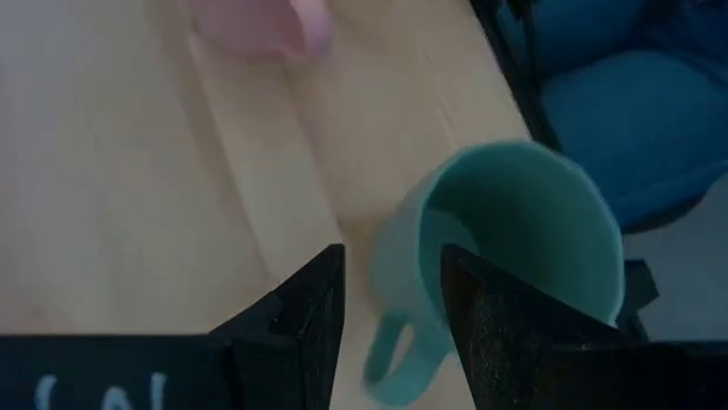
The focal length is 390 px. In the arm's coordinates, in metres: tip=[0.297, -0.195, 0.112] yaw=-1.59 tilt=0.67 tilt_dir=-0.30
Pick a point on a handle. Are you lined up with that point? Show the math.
Handle: pixel (304, 18)
Going straight down, the gripper lands at: (337, 291)
Offset right in the image ~ -0.029 m
Offset up in the image ~ 0.113 m
Image right, in the arm's axes = (cos(yaw), sin(yaw)) = (cos(-1.59), sin(-1.59)) = (-0.019, -1.000)
Image up, in the arm's axes = (-sin(yaw), cos(yaw)) = (1.000, -0.019)
Move = offset right * image right + offset up * image up = -0.029 * (-0.019, -1.000) + 0.113 * (1.000, -0.019) = (0.114, 0.027) m
Goal = tip + move = (0.297, -0.195) + (0.114, 0.027) = (0.411, -0.168) m
Length of the move = sqrt(0.114**2 + 0.027**2) = 0.117 m
Lined up (within 0.02 m)? 0.117 >= 0.02, so no
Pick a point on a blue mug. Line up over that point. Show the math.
Blue mug: pixel (509, 204)
Going straight down, the gripper lands at: (337, 291)
Offset right in the image ~ 0.079 m
Offset up in the image ~ 0.040 m
Image right, in the arm's axes = (cos(yaw), sin(yaw)) = (cos(-1.59), sin(-1.59)) = (-0.019, -1.000)
Image up, in the arm's axes = (-sin(yaw), cos(yaw)) = (1.000, -0.019)
Move = offset right * image right + offset up * image up = 0.079 * (-0.019, -1.000) + 0.040 * (1.000, -0.019) = (0.038, -0.080) m
Goal = tip + move = (0.297, -0.195) + (0.038, -0.080) = (0.335, -0.275) m
Length of the move = sqrt(0.038**2 + (-0.080)**2) = 0.089 m
Lined up before moving (within 0.02 m)? 0.089 >= 0.02, so no
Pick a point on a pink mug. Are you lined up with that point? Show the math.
Pink mug: pixel (280, 4)
Going straight down, the gripper lands at: (337, 291)
Offset right in the image ~ -0.040 m
Offset up in the image ~ 0.123 m
Image right, in the arm's axes = (cos(yaw), sin(yaw)) = (cos(-1.59), sin(-1.59)) = (-0.019, -1.000)
Image up, in the arm's axes = (-sin(yaw), cos(yaw)) = (1.000, -0.019)
Move = offset right * image right + offset up * image up = -0.040 * (-0.019, -1.000) + 0.123 * (1.000, -0.019) = (0.124, 0.038) m
Goal = tip + move = (0.297, -0.195) + (0.124, 0.038) = (0.421, -0.157) m
Length of the move = sqrt(0.124**2 + 0.038**2) = 0.130 m
Lined up (within 0.02 m)? 0.130 >= 0.02, so no
